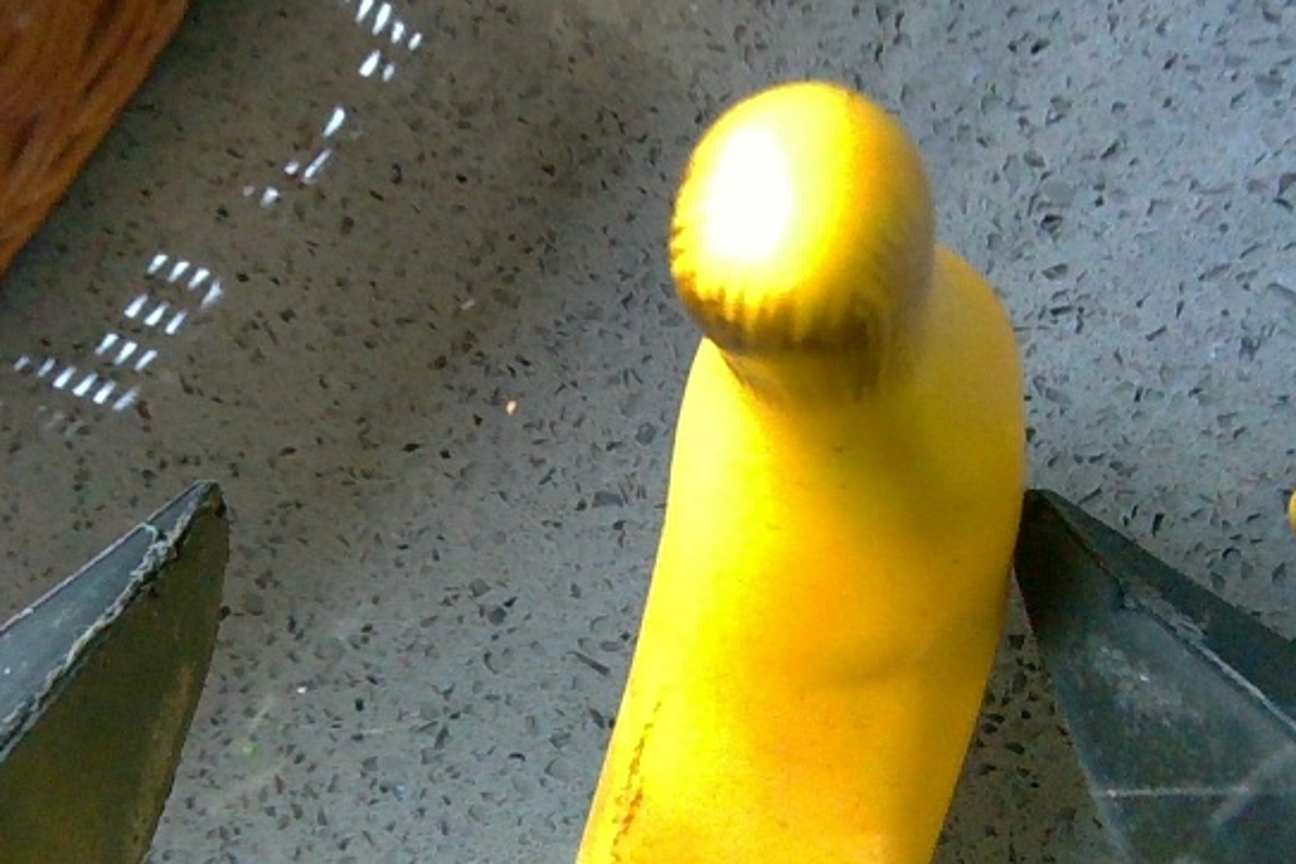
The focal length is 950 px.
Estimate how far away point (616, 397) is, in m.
0.15
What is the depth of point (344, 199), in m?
0.17
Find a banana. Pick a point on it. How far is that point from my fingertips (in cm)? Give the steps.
Where the fingertips would meet: pixel (619, 515), depth ≈ 10.0 cm
Banana: pixel (831, 531), depth ≈ 7.9 cm
Forward = object depth − fingertip depth = 7.9 − 10.0 = -2.1 cm
Right of the fingertips ≈ 1.6 cm
Down from the fingertips ≈ -0.3 cm
Distance = √(forward² + right² + down²) = √((-2.1)² + 1.6² + (-0.3)²) = 2.7 cm
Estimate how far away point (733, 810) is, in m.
0.10
